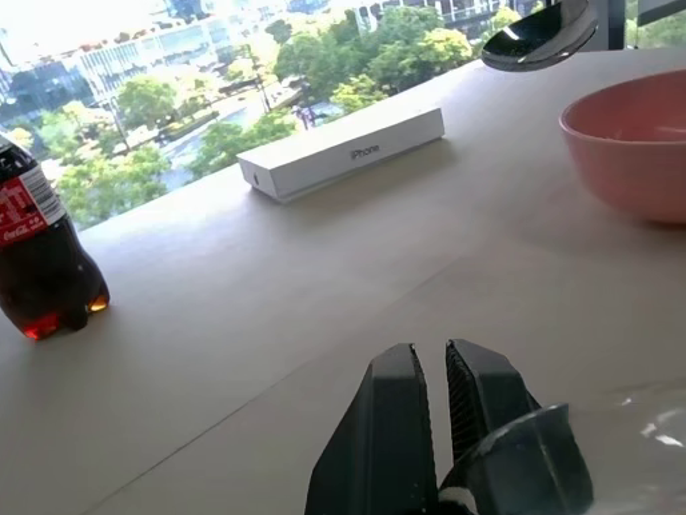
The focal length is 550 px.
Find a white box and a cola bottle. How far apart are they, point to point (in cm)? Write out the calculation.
White box: pixel (288, 168), depth ≈ 44.9 cm
Cola bottle: pixel (12, 230), depth ≈ 29.2 cm
Gap across the image ≈ 14.3 cm
Depth gap = 44.9 - 29.2 = 15.7 cm
Total distance = √(gap across the image² + depth gap²) = √(14.3² + 15.7²) = 21.2 cm
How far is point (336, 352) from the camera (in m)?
0.251
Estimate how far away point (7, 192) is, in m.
0.285
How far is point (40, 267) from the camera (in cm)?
30.9
